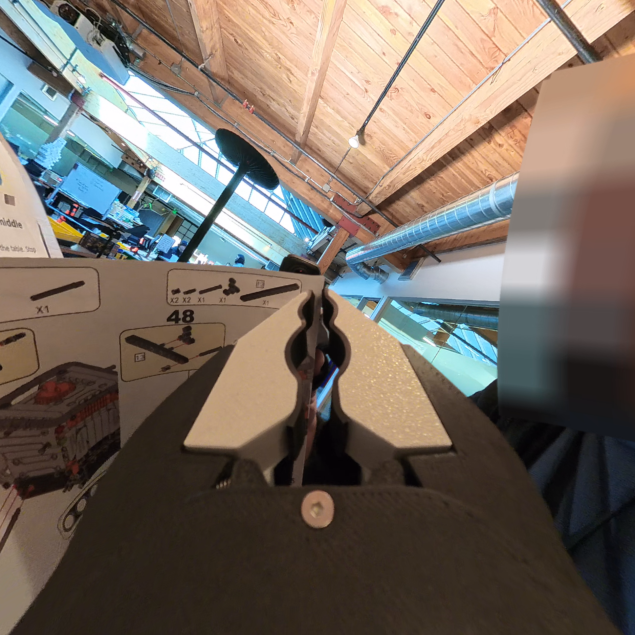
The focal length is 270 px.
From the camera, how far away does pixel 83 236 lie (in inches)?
102.97

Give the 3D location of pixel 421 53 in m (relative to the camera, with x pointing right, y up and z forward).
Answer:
(0.777, 1.980, 2.055)

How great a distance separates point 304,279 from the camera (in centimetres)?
14.5

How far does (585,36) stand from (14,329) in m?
2.284

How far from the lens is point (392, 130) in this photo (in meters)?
2.847

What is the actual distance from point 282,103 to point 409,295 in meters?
3.042

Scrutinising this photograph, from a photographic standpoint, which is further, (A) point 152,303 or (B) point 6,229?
(B) point 6,229

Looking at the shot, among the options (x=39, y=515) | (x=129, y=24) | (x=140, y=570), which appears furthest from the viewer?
(x=129, y=24)

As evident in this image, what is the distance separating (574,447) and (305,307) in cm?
38.1

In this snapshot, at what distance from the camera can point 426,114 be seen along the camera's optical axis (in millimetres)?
2461

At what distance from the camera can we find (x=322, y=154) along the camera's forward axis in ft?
12.916

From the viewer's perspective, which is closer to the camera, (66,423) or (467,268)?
(66,423)

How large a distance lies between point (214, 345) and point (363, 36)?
3.066m

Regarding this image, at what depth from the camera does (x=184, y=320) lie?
124mm

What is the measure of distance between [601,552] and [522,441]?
10.8 centimetres

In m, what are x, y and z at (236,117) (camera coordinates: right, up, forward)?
(-1.171, 2.869, 3.958)

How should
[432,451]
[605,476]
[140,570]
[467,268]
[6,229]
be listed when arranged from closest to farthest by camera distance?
[140,570] < [432,451] < [6,229] < [605,476] < [467,268]

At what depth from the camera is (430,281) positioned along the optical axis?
147.36 inches

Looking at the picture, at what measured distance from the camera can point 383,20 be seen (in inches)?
78.89

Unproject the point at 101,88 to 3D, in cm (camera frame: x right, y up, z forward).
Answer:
(-368.0, 389.9, 470.5)

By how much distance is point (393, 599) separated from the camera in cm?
3.9

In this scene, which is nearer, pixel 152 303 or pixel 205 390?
pixel 205 390

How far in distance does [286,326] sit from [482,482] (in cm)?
7.3
